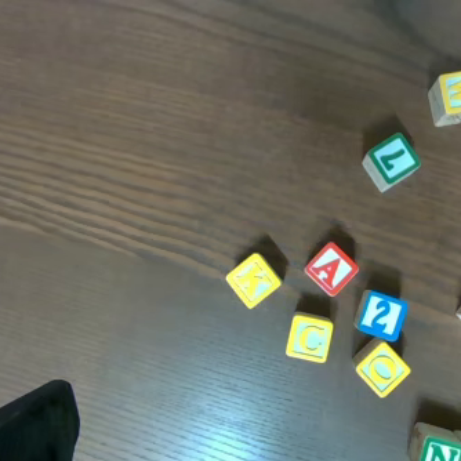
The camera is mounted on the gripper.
The yellow block at <383, 370> width in cm? -> around 3.5 centimeters
The yellow cube at <253, 280> width in cm? -> around 3.0 centimeters
I want to know how far the yellow block at <383, 370> is from the camera. (in cm) -> around 32.2 centimeters
